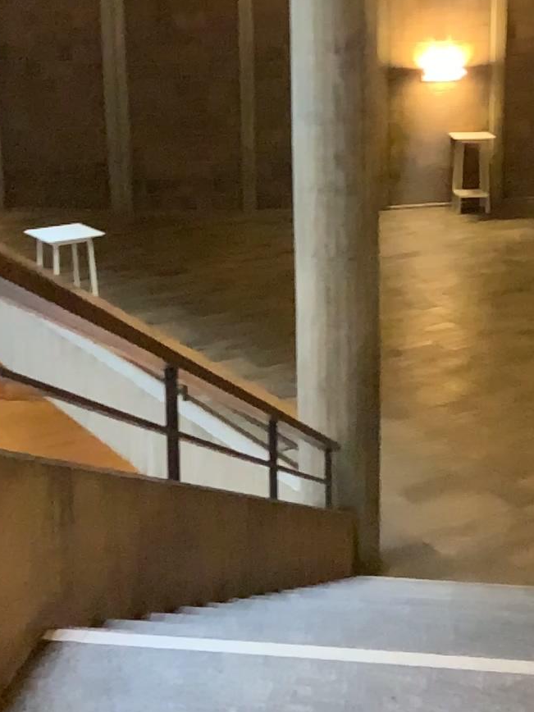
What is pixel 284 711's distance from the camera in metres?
2.65

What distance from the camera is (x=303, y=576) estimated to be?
4.86m

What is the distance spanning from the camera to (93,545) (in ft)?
10.8

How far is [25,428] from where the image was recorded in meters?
3.28

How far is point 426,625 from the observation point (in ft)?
12.4
